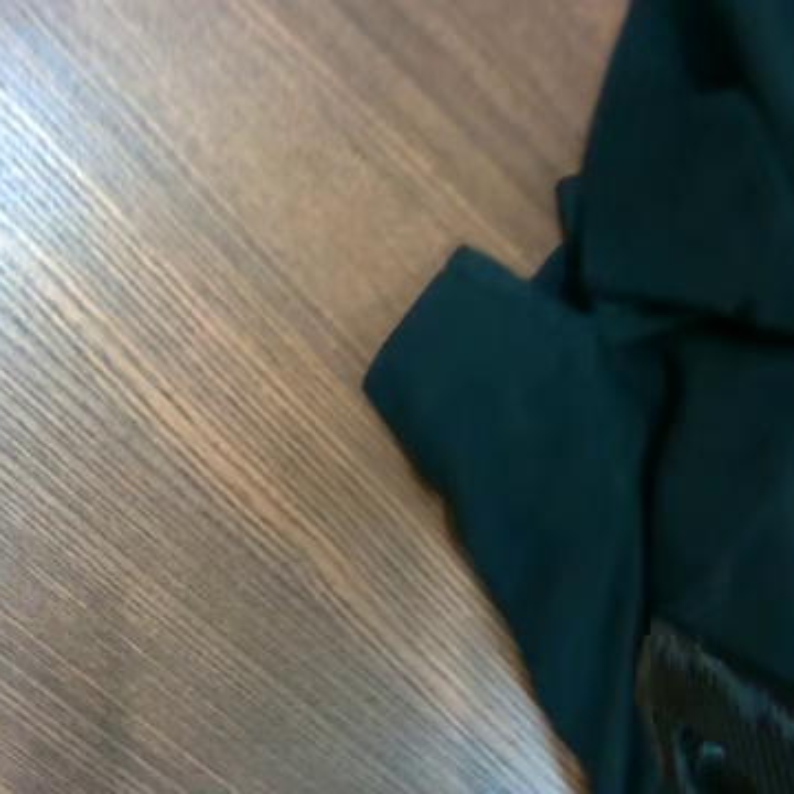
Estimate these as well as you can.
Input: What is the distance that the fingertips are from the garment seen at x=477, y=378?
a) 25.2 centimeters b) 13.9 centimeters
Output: b)
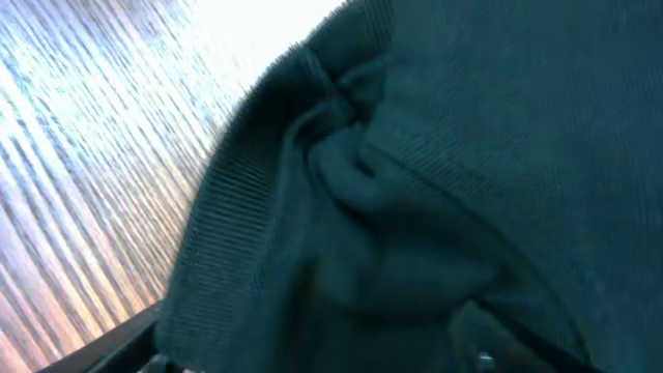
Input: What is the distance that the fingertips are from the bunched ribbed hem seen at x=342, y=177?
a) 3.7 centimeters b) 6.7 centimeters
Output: a)
